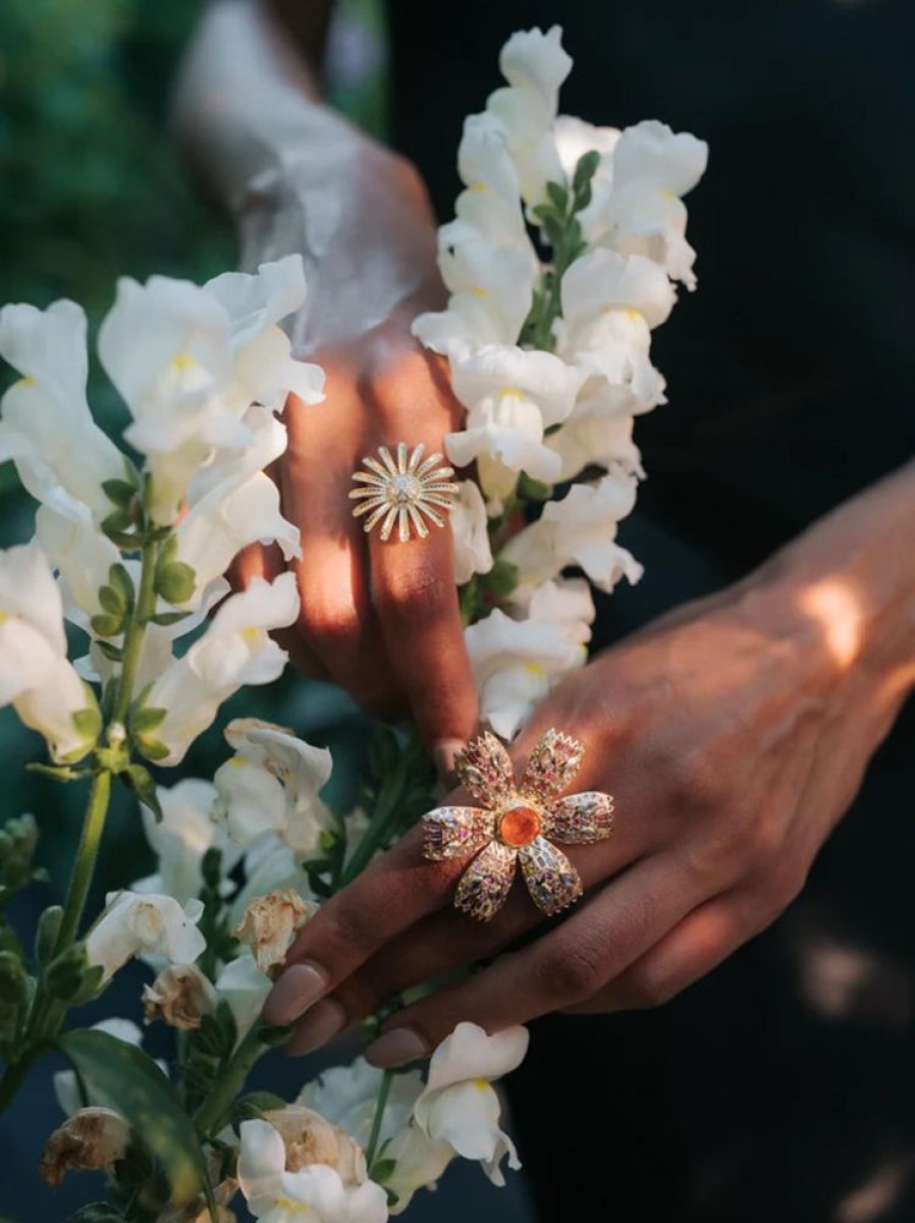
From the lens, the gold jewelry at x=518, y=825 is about 21 inches away.
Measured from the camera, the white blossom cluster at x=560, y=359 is 22 inches away.
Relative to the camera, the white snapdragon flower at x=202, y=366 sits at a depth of 18 inches.
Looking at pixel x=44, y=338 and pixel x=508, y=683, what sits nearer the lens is pixel x=44, y=338.
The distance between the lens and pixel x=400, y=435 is 22 inches.
